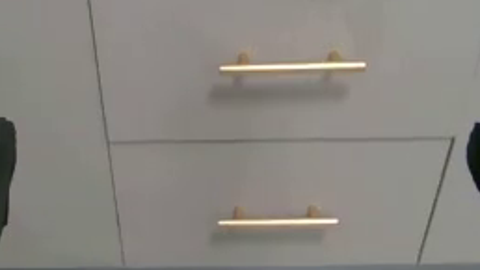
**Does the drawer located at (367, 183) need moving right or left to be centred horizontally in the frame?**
left

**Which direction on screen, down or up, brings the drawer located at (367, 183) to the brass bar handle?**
up

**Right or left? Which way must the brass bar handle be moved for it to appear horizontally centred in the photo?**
left

